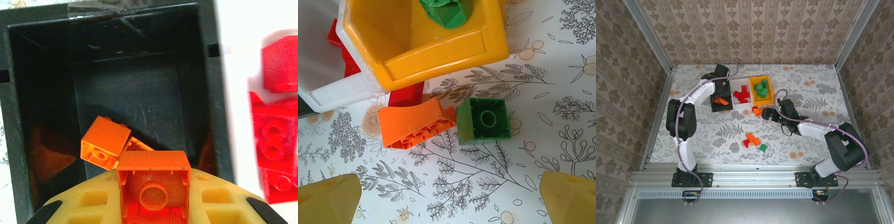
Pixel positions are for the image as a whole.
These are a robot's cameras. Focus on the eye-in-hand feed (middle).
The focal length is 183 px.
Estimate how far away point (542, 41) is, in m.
0.149
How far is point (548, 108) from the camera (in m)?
0.135
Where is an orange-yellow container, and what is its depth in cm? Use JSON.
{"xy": [437, 56], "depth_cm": 14.7}
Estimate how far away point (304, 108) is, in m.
0.235
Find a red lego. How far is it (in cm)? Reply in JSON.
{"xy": [406, 95], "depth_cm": 18.3}
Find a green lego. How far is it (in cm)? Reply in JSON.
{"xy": [484, 120], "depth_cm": 14.0}
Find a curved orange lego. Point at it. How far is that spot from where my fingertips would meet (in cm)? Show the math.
Where the fingertips would meet: pixel (450, 181), depth ≈ 9.3 cm
Curved orange lego: pixel (417, 122), depth ≈ 14.9 cm
Ahead = object depth − fingertip depth = 14.9 − 9.3 = 5.6 cm
Right of the fingertips ≈ -2.7 cm
Down from the fingertips ≈ -2.7 cm
Distance = √(ahead² + right² + down²) = √(5.6² + (-2.7)² + (-2.7)²) = 6.8 cm
